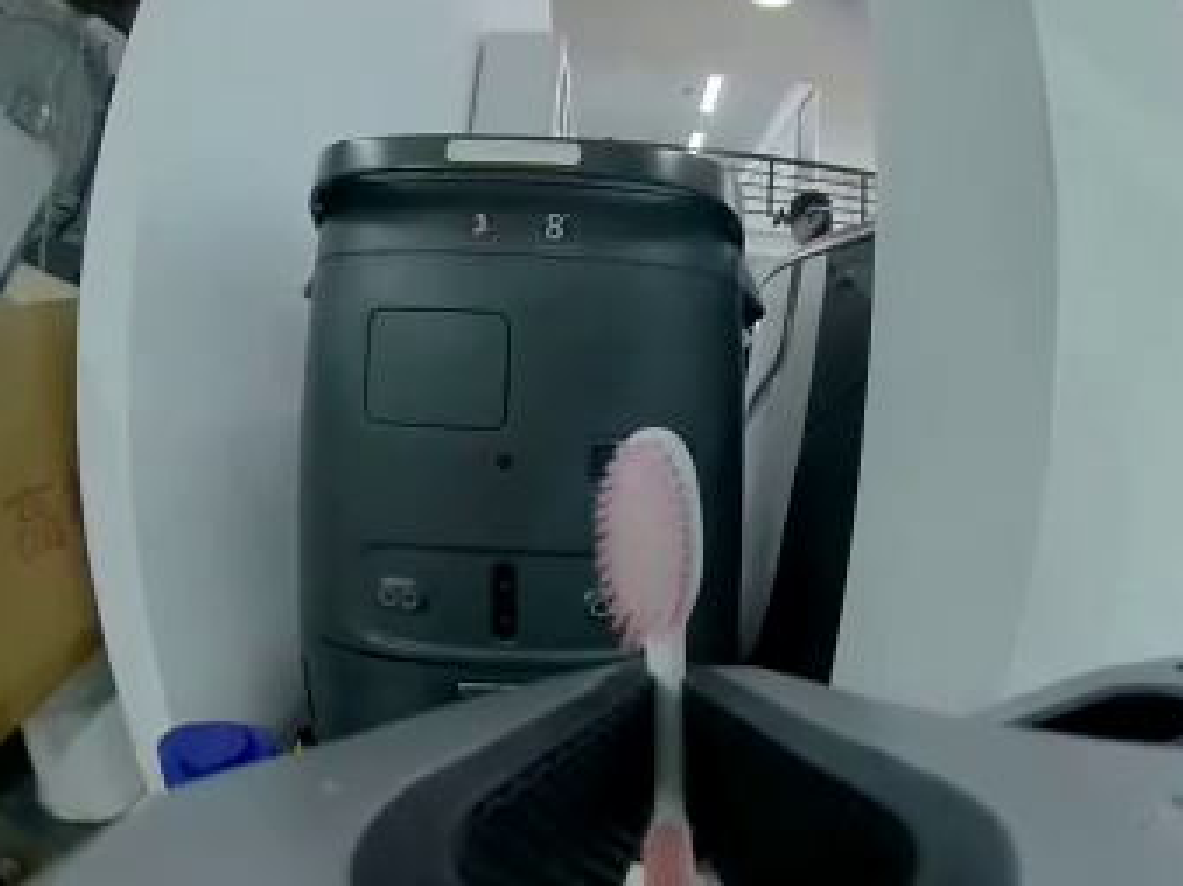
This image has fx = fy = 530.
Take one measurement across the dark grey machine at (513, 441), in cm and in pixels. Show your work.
True size ≈ 49.3 cm
Opposite edges: (307, 433), (741, 450)
Size in pixels = √((741 - 307)² + (450 - 433)²) = 434 px
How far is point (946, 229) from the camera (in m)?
0.357
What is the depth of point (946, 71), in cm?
34.0
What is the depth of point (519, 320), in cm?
52.8
